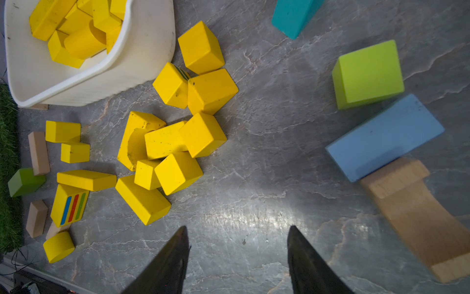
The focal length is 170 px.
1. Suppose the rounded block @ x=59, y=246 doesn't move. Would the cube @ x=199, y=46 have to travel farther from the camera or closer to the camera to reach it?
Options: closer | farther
farther
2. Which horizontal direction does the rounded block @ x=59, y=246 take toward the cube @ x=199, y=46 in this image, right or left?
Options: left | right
right
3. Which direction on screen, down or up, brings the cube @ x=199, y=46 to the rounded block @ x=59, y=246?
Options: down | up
down
